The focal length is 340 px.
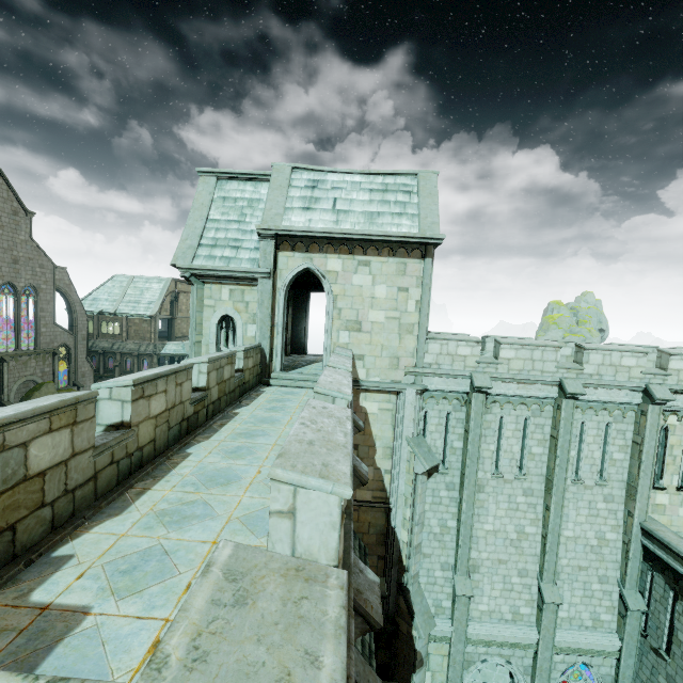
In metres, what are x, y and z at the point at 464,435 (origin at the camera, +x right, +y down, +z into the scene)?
(4.93, 3.78, 13.66)

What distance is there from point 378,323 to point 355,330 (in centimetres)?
91

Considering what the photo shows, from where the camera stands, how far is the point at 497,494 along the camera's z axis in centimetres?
1387

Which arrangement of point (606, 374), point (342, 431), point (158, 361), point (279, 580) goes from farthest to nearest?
point (158, 361)
point (606, 374)
point (342, 431)
point (279, 580)

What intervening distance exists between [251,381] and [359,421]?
411 centimetres

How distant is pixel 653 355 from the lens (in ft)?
53.9

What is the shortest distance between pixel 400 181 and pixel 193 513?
43.2ft

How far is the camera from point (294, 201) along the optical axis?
1311cm

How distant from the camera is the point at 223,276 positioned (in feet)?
42.9

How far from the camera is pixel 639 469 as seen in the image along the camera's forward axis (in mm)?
13117

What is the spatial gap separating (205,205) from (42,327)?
116ft

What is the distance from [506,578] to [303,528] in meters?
15.6

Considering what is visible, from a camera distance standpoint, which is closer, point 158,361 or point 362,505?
point 362,505

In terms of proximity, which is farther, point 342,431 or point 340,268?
point 340,268

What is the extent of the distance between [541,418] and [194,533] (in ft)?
44.5

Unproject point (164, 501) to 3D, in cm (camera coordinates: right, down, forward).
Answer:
(-254, 229, 491)

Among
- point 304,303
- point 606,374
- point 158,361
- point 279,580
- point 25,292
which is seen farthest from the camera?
point 158,361

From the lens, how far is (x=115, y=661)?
2.68 metres

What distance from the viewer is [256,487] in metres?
5.46

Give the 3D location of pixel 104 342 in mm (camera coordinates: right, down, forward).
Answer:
(-34874, 78, 50156)

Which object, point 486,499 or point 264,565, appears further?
point 486,499

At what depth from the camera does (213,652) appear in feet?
3.92

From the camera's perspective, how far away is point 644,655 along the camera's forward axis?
1305cm
